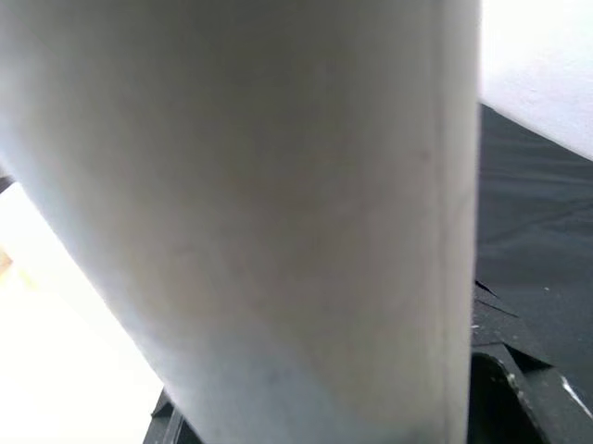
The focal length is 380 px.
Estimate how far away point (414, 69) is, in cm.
4.3
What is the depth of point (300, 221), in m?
0.046
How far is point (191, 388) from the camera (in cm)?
6.1
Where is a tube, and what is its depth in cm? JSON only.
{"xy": [258, 213], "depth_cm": 4.6}
